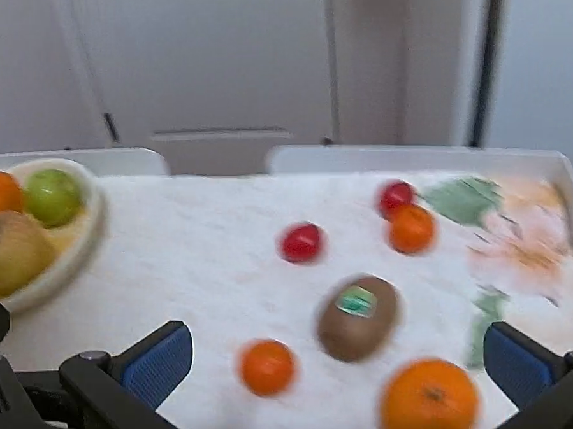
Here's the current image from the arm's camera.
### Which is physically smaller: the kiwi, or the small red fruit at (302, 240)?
The small red fruit.

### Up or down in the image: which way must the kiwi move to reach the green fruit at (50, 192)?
Up.

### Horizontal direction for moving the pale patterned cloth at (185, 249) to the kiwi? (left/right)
Right.

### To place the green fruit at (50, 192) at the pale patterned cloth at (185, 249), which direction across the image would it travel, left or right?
Right.

